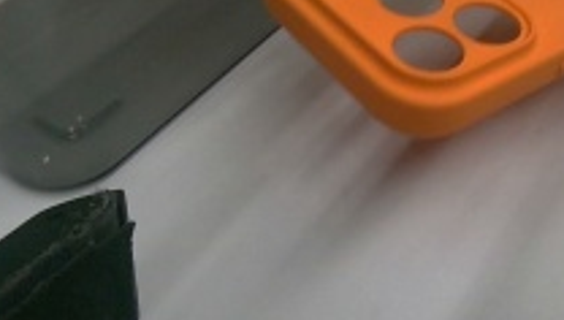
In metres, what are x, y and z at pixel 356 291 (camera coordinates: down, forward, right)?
(0.037, 0.162, 0.021)

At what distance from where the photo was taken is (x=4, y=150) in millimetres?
193

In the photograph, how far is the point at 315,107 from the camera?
206 mm

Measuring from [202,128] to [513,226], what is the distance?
0.105m

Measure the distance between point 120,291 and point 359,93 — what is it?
76mm

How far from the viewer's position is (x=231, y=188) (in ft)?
0.609

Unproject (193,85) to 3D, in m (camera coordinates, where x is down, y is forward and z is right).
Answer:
(-0.026, 0.211, -0.030)

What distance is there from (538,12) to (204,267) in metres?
0.115

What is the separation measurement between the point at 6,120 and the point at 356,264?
121 millimetres

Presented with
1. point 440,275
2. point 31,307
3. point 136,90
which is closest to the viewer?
point 31,307

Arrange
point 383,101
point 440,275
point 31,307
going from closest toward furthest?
point 31,307 → point 383,101 → point 440,275

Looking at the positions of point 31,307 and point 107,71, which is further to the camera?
point 107,71

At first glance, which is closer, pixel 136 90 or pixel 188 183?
pixel 188 183

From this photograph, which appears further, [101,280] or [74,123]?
[74,123]

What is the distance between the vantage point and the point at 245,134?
0.653 ft

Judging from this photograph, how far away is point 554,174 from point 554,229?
0.071 ft

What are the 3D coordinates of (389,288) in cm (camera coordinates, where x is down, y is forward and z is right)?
(3.6, 16.2, 3.0)

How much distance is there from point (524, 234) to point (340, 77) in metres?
0.078

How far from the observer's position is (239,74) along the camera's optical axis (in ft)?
0.712

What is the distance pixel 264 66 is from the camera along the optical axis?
0.720 feet

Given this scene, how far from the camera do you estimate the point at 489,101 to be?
0.440 feet

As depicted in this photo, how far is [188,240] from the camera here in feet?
0.573

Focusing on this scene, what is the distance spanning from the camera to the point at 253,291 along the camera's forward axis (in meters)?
0.164
